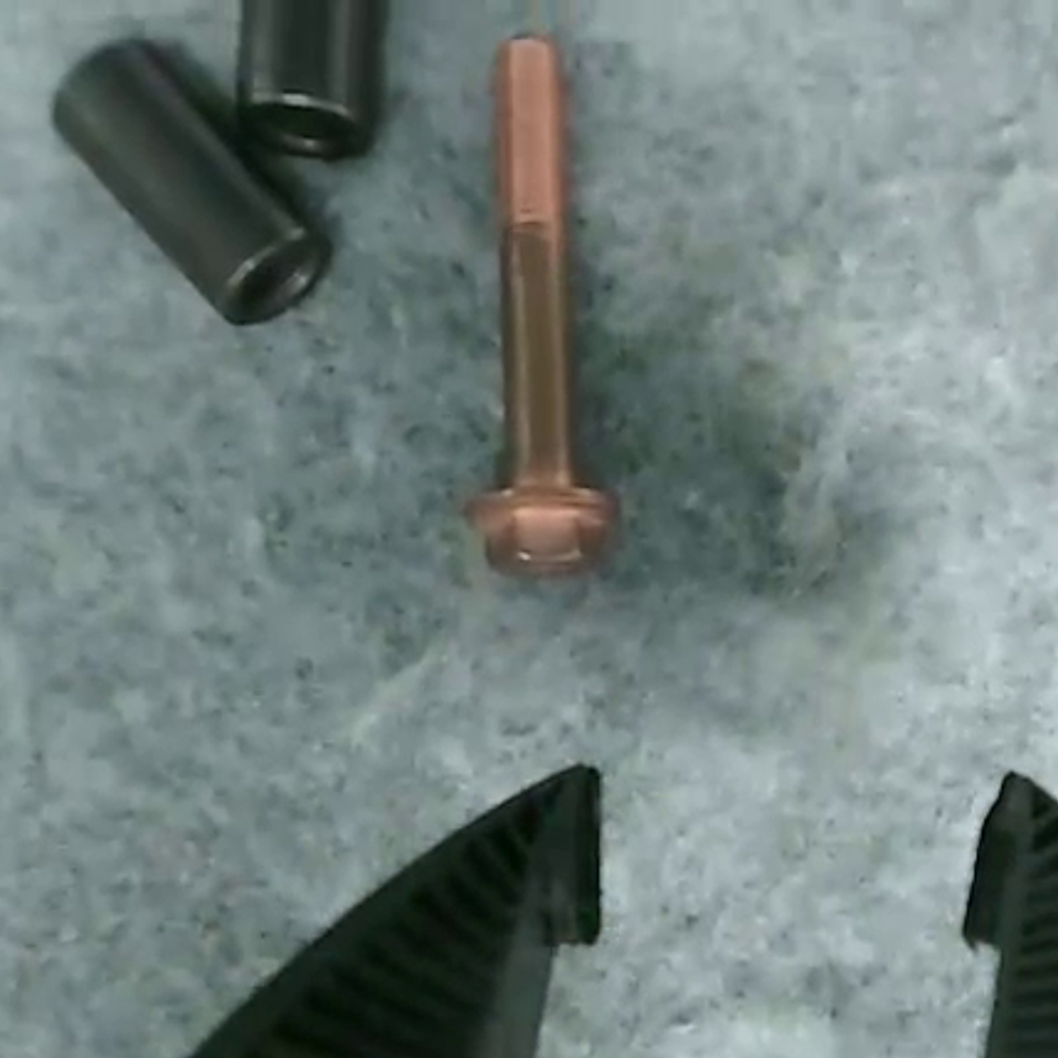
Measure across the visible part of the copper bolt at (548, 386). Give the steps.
Physical size ~ 6.6 cm
Edges: (539, 575), (564, 103)
Size in the image = sqrt((564 - 539)**2 + (575 - 103)**2) = 473 px
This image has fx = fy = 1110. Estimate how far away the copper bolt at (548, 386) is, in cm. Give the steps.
Depth = focal length * physical size / size in the image = 1110 * 6.6 / 473 = 15.5 cm
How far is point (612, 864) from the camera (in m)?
0.155
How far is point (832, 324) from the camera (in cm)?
16.0
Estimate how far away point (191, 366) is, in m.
0.152
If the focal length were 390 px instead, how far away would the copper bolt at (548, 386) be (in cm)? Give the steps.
Depth = focal length * physical size / size in the image = 390 * 6.6 / 473 = 5.4 cm
